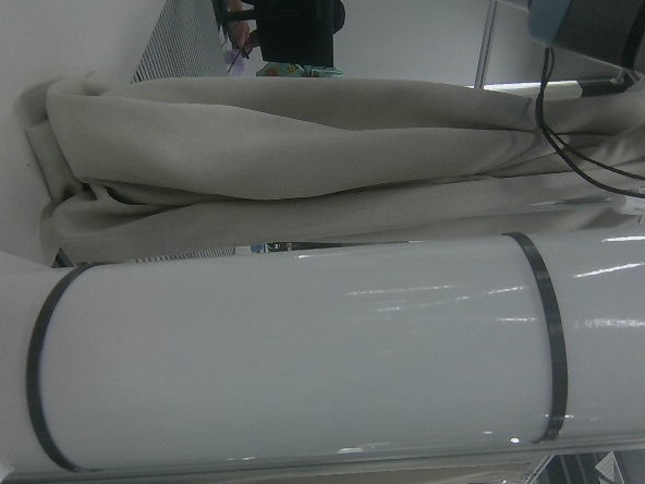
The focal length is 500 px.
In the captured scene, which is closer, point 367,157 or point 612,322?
point 612,322

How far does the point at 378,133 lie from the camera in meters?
0.64

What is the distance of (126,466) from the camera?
278 mm

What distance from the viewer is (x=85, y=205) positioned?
612 mm

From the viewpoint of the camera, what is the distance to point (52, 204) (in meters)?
0.63

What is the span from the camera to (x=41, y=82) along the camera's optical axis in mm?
631

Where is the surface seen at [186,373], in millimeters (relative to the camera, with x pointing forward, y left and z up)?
(253, 68, -66)

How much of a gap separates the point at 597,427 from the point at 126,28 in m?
0.95

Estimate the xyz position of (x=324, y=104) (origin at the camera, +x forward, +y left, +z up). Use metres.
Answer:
(0.668, -0.002, 0.183)

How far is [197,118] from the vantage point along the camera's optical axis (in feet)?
1.94

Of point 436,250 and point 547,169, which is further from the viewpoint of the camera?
point 547,169

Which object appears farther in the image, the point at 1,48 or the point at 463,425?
the point at 1,48

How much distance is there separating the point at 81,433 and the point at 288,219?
0.40 m

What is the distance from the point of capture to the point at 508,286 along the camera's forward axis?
258 mm

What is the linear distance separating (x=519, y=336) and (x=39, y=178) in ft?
1.91

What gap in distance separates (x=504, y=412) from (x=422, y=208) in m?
0.41

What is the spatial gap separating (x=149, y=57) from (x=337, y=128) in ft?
1.80

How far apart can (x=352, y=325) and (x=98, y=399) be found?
13.2cm

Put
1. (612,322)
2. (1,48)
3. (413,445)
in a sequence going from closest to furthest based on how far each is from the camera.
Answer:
1. (612,322)
2. (413,445)
3. (1,48)

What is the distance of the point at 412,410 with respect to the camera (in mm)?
253

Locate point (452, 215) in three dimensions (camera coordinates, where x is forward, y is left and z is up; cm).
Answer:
(63.9, -16.7, 3.4)

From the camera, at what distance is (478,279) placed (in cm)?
26.2

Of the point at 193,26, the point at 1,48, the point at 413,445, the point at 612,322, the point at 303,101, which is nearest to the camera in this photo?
the point at 612,322
